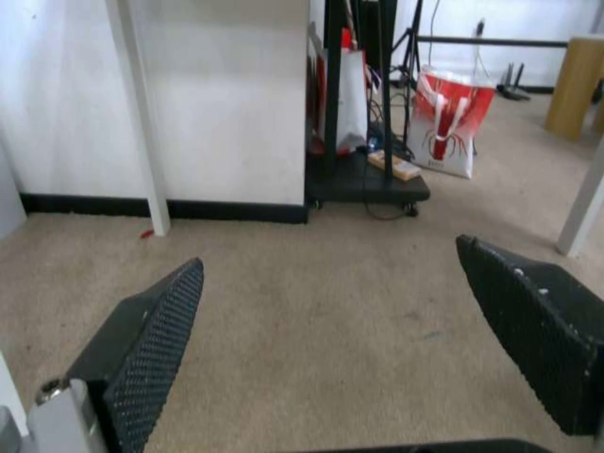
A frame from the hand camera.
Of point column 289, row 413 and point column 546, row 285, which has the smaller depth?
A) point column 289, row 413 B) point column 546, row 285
B) point column 546, row 285
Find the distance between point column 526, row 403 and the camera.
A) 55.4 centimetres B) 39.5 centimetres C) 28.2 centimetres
A) 55.4 centimetres
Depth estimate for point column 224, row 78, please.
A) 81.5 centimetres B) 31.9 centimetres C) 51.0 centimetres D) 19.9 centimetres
A) 81.5 centimetres
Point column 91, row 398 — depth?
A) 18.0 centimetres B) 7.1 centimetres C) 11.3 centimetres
B) 7.1 centimetres
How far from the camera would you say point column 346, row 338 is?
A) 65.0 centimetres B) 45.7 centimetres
A) 65.0 centimetres
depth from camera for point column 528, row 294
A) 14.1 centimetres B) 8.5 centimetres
B) 8.5 centimetres
